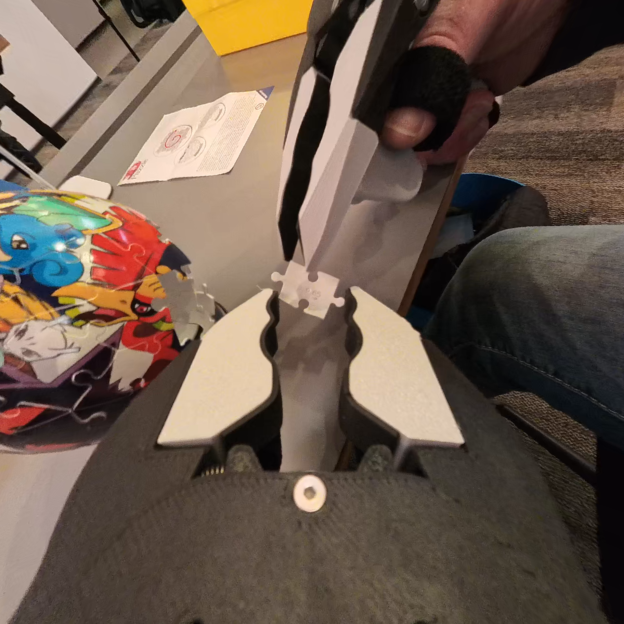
Q1. What's the camera's distance to the surface at (x=121, y=433) in centimeters? Return JSON.
A1. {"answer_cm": 6.3}

Q2. camera to the surface at (x=75, y=360) distance pls
Use centimeters. Return JSON.
A2. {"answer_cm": 9.3}

Q3. How far into the scene is the surface at (x=198, y=432), counting from the camera in centimeters? Return JSON.
A3. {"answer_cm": 6.3}

Q4. Calculate the distance from the surface at (x=309, y=364) to the surface at (x=121, y=433). Use centimeters. Return JSON.
A4. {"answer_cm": 11.0}

